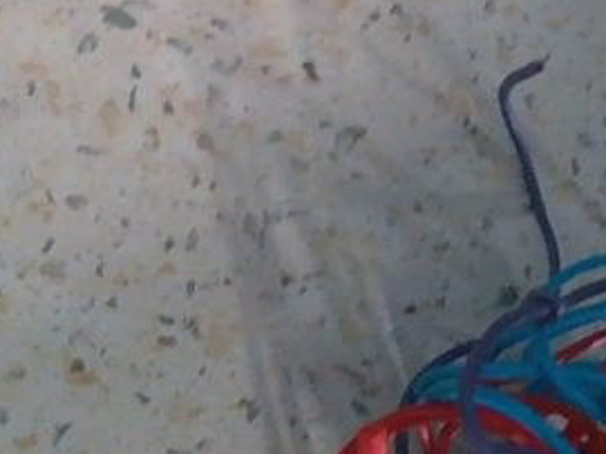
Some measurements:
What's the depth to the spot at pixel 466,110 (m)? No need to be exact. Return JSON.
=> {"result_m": 0.14}
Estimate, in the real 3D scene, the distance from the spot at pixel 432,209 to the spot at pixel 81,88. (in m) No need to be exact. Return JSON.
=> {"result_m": 0.06}
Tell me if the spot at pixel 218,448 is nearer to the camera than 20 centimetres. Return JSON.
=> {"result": true}
